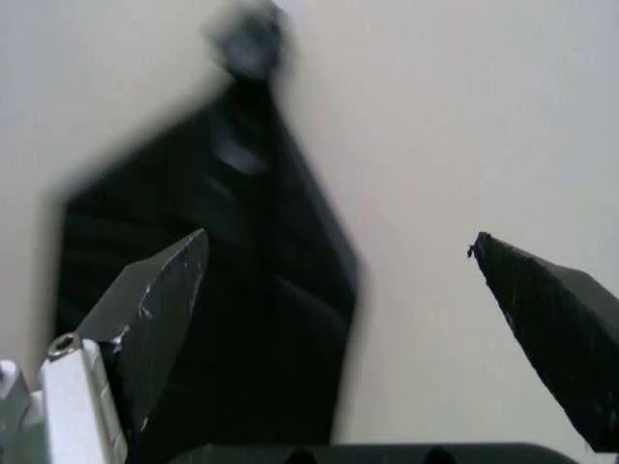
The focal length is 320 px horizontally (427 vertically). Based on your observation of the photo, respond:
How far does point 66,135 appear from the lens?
368mm

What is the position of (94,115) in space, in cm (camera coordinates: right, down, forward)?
(-24.6, -10.4, 36.2)

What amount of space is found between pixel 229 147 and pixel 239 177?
0.95 inches

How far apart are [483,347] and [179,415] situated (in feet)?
1.00

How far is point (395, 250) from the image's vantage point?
312 millimetres

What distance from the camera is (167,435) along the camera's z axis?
1.050ft

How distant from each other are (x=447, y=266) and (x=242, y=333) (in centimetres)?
20.5

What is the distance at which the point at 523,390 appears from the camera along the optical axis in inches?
11.63

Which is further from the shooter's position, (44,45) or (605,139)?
(44,45)

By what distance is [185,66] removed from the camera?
342 mm

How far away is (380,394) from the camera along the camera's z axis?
1.038 feet

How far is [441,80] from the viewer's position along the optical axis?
0.987 ft

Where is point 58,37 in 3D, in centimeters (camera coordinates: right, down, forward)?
(-29.0, -17.4, 36.5)

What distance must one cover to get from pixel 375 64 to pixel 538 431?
0.31 meters

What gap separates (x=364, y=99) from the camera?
0.31 metres

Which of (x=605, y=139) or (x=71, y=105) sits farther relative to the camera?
(x=71, y=105)

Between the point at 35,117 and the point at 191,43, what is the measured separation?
209 millimetres

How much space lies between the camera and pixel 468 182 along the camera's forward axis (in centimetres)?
29.9

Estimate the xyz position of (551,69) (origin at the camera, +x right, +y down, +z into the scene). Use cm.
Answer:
(22.6, -11.4, 28.5)

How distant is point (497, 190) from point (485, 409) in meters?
0.16
